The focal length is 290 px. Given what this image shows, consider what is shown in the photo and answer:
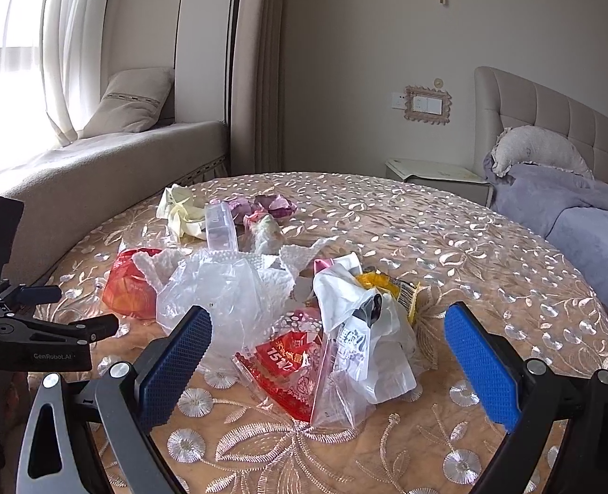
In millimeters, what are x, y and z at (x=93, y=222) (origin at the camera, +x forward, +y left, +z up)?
(401, 365, 35)

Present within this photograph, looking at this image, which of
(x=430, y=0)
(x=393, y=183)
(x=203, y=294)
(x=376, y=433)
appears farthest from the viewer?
(x=430, y=0)

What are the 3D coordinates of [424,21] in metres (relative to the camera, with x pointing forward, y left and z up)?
(1.101, -0.633, 1.219)

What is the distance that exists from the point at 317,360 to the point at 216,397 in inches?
3.01

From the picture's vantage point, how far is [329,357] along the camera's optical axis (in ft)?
0.517

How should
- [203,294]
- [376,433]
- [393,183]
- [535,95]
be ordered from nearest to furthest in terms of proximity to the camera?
1. [376,433]
2. [203,294]
3. [393,183]
4. [535,95]

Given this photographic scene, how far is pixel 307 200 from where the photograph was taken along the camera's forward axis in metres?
0.518

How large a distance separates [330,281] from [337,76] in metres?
1.426

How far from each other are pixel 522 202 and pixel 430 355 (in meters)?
1.117

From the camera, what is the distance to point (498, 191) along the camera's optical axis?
112.3 centimetres

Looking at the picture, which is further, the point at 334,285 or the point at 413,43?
the point at 413,43

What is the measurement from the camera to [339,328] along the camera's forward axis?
164 mm

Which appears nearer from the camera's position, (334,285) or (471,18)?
(334,285)

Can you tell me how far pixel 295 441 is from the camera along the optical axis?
0.466 feet

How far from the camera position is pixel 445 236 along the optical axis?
389mm

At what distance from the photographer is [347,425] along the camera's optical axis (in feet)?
0.501

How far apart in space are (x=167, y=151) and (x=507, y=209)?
1323mm

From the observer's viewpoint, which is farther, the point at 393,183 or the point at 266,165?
the point at 266,165

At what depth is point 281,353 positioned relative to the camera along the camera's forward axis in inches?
6.33

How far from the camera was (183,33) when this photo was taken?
88.8cm

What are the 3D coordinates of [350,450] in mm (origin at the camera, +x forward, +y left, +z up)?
(136, -24, -119)

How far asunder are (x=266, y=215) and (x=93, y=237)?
294mm

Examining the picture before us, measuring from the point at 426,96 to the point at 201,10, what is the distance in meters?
1.217
